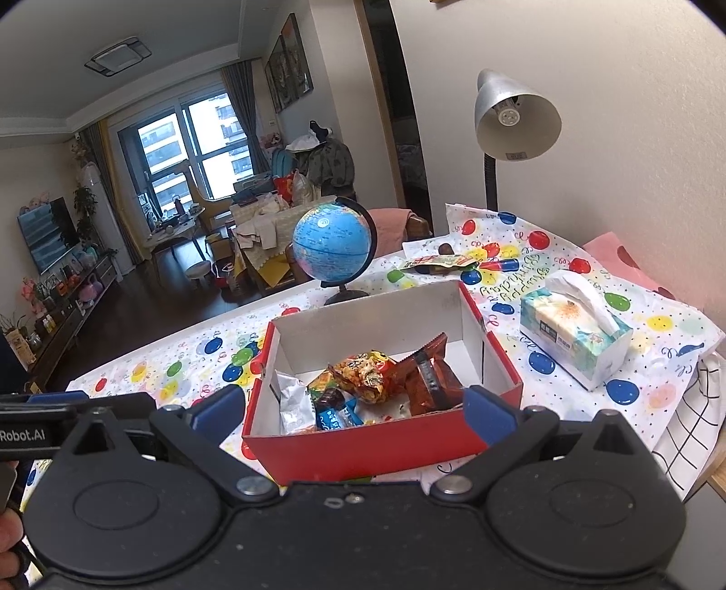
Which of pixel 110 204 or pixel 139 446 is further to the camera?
pixel 110 204

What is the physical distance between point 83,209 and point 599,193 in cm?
504.1

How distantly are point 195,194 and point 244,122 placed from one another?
1240 millimetres

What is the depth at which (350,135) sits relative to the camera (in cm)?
203.7

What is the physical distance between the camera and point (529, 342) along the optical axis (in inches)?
18.38

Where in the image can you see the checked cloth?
(694, 430)

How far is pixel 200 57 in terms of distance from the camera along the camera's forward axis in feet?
10.092

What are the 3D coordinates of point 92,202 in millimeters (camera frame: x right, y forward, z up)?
(-3546, 3356, 1442)

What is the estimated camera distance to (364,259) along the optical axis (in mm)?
593

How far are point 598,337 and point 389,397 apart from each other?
28.9 centimetres

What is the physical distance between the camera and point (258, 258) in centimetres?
211.9

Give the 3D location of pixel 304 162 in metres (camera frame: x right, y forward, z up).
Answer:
(-0.368, 2.217, 1.039)

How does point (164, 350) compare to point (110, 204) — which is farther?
point (110, 204)

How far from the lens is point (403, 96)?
413.5 cm

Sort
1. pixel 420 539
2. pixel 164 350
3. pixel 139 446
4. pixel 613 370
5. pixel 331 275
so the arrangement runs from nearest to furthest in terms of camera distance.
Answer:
1. pixel 420 539
2. pixel 139 446
3. pixel 613 370
4. pixel 331 275
5. pixel 164 350

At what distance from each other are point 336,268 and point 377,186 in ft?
6.185

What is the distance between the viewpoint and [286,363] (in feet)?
1.659

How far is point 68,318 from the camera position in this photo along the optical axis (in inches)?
95.37
